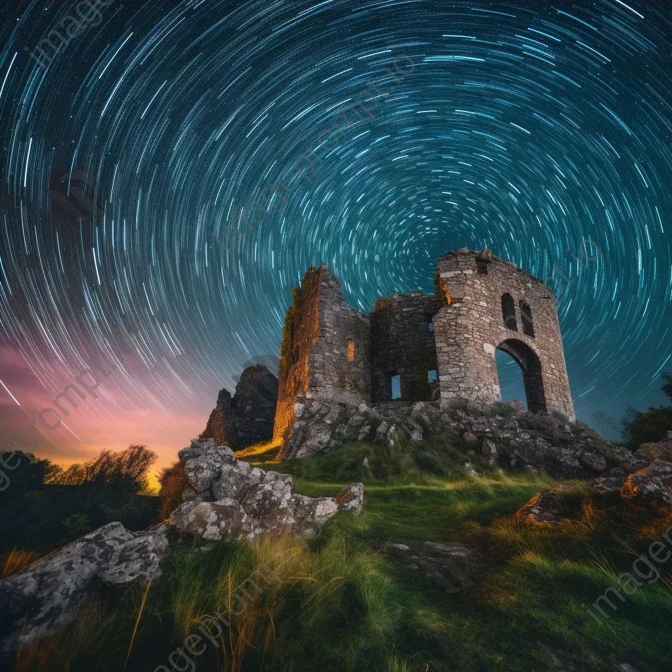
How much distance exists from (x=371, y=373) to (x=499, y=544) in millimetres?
13982

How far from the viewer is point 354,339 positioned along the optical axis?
17656mm

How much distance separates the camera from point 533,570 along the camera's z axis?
11.1 ft

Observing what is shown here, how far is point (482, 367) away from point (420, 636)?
12802 mm

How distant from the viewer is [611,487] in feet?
15.2

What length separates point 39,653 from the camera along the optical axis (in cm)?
197

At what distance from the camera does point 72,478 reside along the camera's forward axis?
1066 centimetres

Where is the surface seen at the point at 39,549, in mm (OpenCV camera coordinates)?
(-5232, 3772, 5801)

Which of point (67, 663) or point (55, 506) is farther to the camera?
point (55, 506)

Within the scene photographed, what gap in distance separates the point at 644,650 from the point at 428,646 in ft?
4.96

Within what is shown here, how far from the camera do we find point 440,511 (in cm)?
619

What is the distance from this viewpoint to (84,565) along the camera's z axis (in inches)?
114

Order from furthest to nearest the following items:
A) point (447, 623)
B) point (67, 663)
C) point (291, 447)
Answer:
point (291, 447) → point (447, 623) → point (67, 663)

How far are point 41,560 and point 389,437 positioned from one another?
29.6 ft

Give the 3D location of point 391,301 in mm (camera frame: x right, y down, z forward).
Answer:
(3271, -2032, 19375)

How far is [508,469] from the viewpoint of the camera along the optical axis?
936cm

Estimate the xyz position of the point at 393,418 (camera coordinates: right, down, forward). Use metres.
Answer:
(2.13, 3.06, 12.19)

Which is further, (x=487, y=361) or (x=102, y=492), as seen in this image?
(x=487, y=361)

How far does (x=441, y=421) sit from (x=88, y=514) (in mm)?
10246

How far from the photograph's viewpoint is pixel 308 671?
2.12 metres

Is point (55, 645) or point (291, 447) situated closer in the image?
point (55, 645)

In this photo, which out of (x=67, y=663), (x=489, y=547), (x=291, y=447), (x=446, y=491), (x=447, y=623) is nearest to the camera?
(x=67, y=663)

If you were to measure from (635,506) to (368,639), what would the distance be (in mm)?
3863
